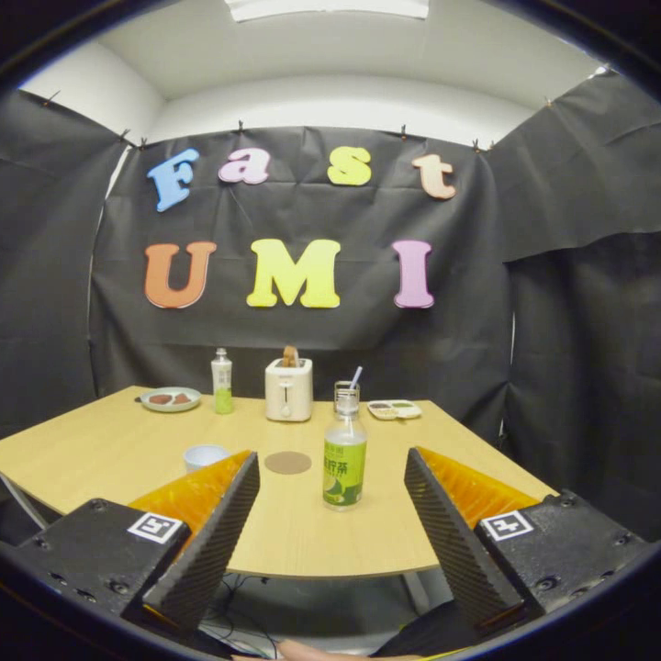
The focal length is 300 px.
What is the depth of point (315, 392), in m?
1.07
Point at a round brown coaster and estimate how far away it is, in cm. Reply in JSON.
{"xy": [283, 462], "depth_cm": 52.9}
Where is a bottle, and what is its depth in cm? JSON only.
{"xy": [344, 460], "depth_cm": 36.7}
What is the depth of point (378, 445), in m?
0.62
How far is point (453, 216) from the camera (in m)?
1.09
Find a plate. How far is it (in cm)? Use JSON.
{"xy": [173, 391], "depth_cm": 91.2}
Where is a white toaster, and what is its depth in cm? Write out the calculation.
Pixel: (286, 379)
Opposite edges: (265, 389), (312, 389)
Span in the image = 312 − 265 = 47 px
Real span ≈ 12.6 cm
Depth = focal length × real span / span in the image = 300 × 12.6 / 47 = 80.4 cm
